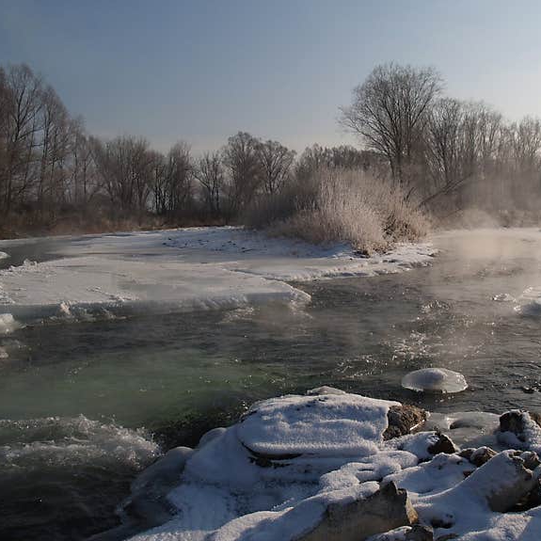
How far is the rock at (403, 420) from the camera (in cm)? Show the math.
Edge pixels: (386, 426), (428, 415)
Real size ≈ 31.3 cm
Size in the image = √((428 − 386)² + (426 − 415)²) = 43 px
Focal length ≈ 560 px
Distance = focal length × real size ÷ size in the image = 560 × 31.3 ÷ 43 = 407.6 cm
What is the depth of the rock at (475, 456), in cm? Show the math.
Edge pixels: (460, 457), (496, 452)
Real size ≈ 21.9 cm
Size in the image = √((496 − 460)² + (457 − 452)²) = 36 px
Distance = focal length × real size ÷ size in the image = 560 × 21.9 ÷ 36 = 340.7 cm
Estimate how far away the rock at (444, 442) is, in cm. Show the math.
Edge pixels: (427, 449), (457, 449)
Real size ≈ 19.4 cm
Size in the image = 457 − 427 = 30 px
Distance = focal length × real size ÷ size in the image = 560 × 19.4 ÷ 30 = 362.1 cm
